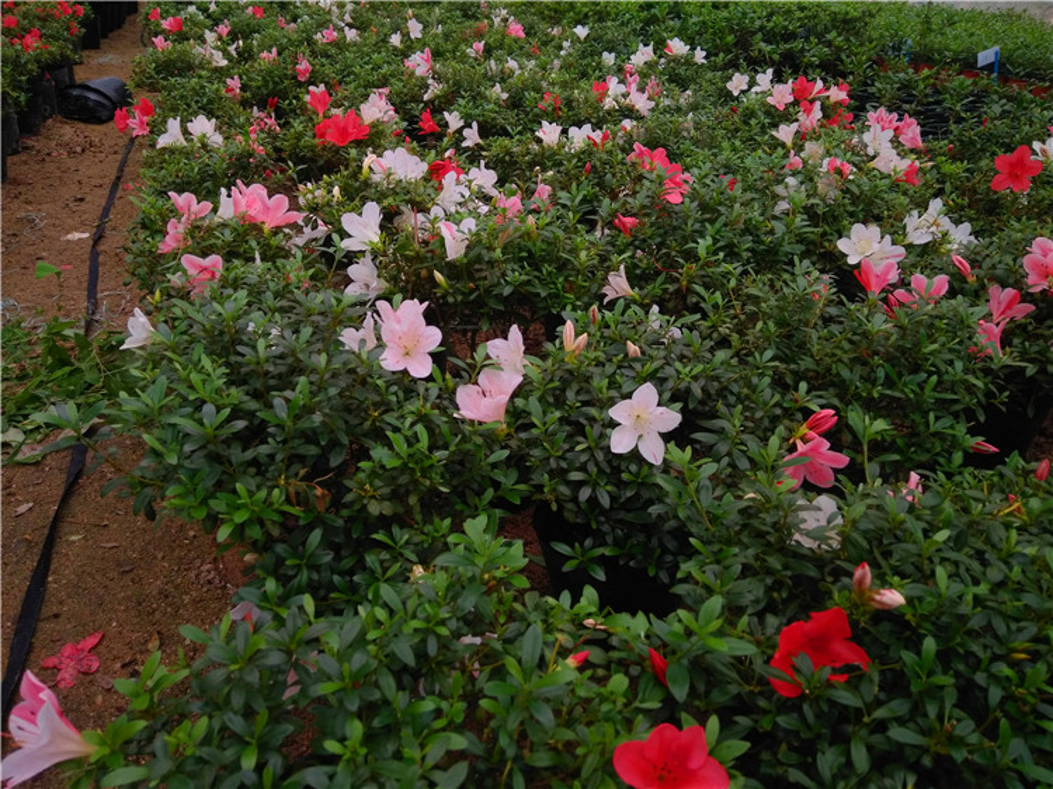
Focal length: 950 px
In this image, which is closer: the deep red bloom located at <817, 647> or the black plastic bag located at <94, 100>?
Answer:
the deep red bloom
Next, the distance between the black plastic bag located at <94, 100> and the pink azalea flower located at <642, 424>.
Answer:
2.358 m
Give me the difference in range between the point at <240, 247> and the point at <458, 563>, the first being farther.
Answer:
0.400 m
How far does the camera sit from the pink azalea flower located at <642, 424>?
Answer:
0.876 m
